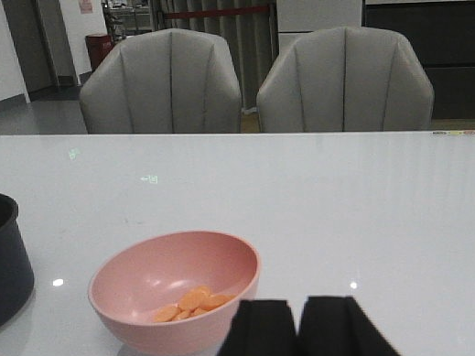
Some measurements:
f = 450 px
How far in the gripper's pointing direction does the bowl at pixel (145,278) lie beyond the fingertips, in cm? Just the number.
26
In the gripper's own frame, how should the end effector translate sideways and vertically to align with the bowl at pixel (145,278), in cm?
left by 13 and down by 13
